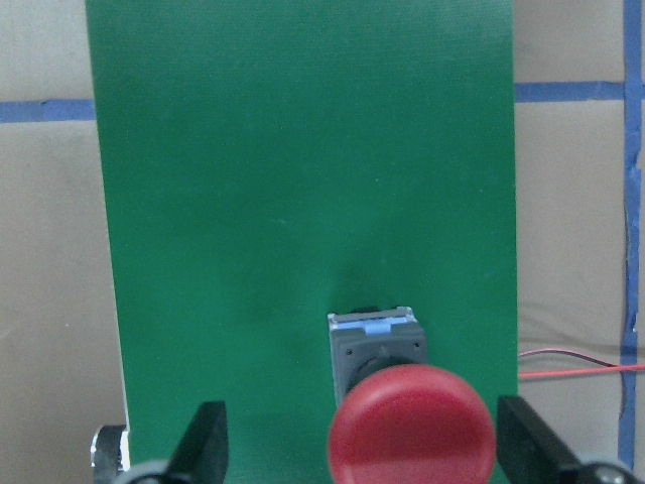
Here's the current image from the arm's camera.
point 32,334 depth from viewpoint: 0.239 metres.
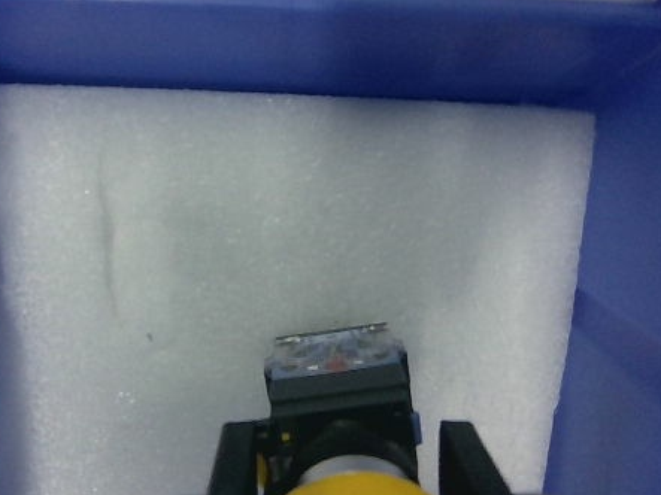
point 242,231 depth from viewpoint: 0.190 metres.
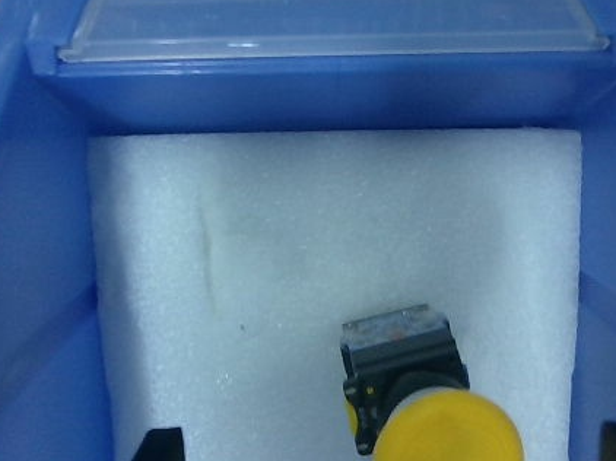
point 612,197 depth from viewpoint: 0.213 metres.
